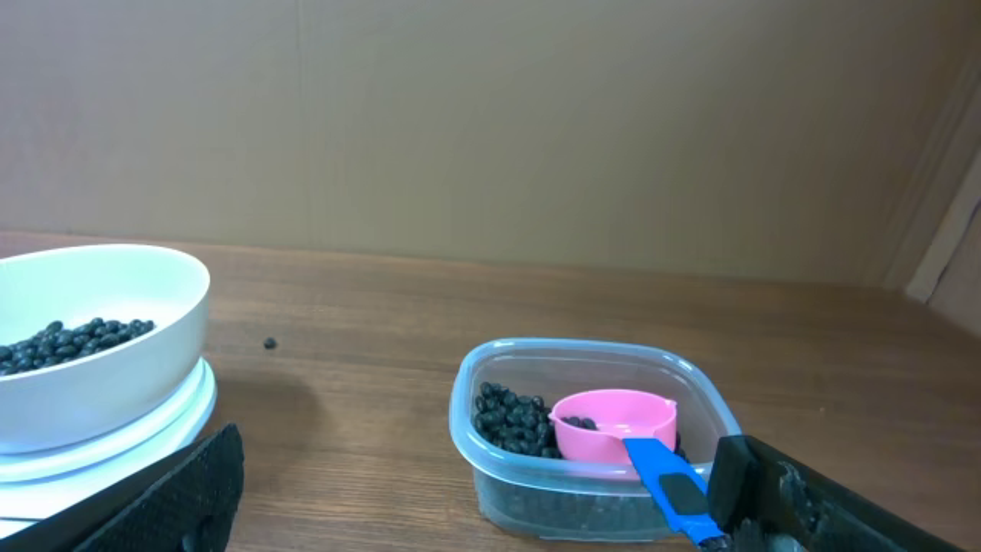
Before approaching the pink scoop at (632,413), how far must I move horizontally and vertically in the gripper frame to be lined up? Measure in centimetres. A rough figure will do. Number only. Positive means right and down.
+10, +15
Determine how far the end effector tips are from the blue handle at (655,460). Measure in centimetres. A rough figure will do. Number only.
17
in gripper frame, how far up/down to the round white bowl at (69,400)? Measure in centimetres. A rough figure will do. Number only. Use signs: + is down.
+9
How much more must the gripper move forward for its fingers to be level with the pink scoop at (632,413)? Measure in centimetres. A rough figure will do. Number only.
19
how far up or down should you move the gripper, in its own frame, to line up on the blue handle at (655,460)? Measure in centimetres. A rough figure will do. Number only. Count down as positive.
+11
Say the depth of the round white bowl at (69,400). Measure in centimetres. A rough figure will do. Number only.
25
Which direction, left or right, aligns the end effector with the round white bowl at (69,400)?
left
